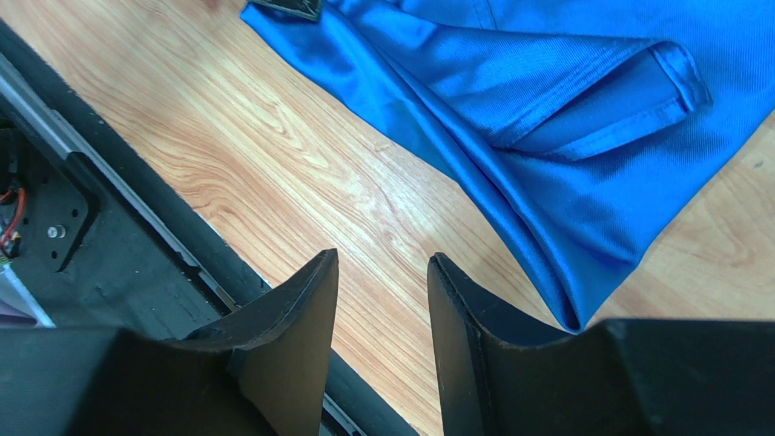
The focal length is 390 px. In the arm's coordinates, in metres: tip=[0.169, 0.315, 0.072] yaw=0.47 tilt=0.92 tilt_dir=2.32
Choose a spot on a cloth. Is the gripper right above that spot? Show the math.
Cloth: at (577, 103)
Where the gripper would land: (420, 247)
Gap right in the picture ≈ 0.072 m
Gap up in the picture ≈ 0.063 m
Picture right, in the arm's axes = (cos(yaw), sin(yaw)) = (cos(0.47), sin(0.47)) = (0.892, 0.453)
Picture up, in the arm's axes = (-sin(yaw), cos(yaw)) = (-0.453, 0.892)
Move = gap right * picture right + gap up * picture up = 0.072 * (0.892, 0.453) + 0.063 * (-0.453, 0.892) = (0.036, 0.089) m
Goal = tip + move = (0.169, 0.315) + (0.036, 0.089) = (0.205, 0.404) m
Distance to move = sqrt(0.036^2 + 0.089^2) = 0.096 m
Lined up (within 0.02 m)? 0.096 >= 0.02, so no
